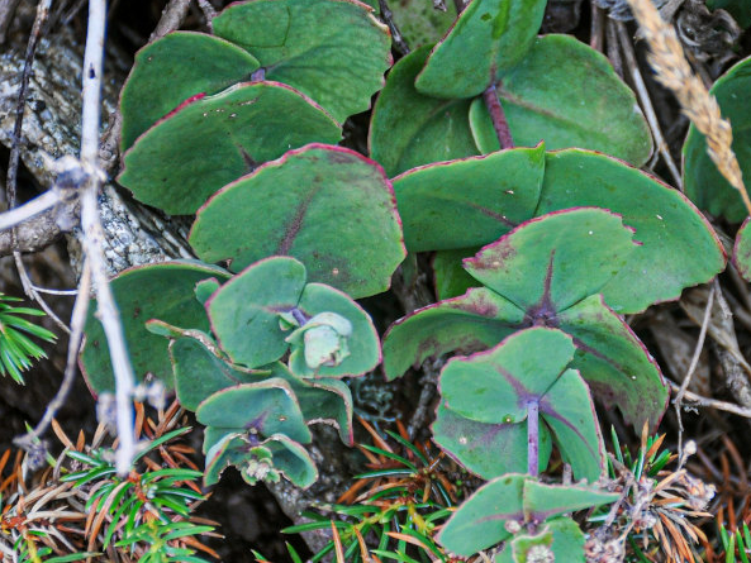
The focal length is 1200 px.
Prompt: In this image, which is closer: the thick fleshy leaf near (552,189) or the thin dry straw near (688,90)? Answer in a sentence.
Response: Pretty sure it's the thin dry straw.

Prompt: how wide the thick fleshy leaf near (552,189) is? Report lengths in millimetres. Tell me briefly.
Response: About 31mm.

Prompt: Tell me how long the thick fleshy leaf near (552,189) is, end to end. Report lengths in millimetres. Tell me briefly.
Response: About 67mm.

